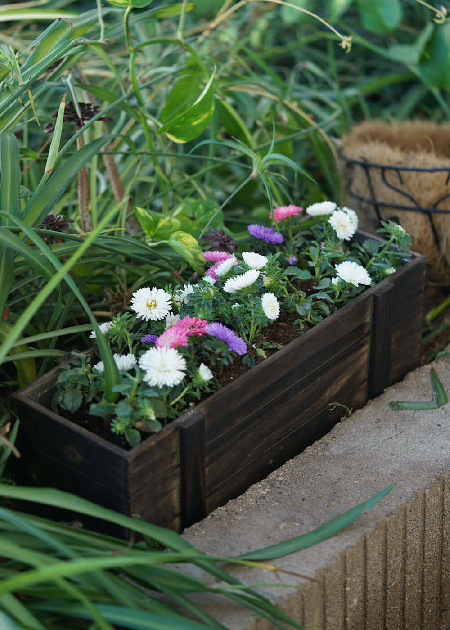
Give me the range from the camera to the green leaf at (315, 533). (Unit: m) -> 1.07 m
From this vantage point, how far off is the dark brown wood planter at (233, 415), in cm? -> 113 cm
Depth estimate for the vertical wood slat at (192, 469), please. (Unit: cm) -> 109 cm
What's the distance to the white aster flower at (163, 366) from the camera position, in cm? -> 108 cm
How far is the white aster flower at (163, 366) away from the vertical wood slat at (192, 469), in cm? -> 12 cm
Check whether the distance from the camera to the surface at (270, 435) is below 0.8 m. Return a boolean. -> false
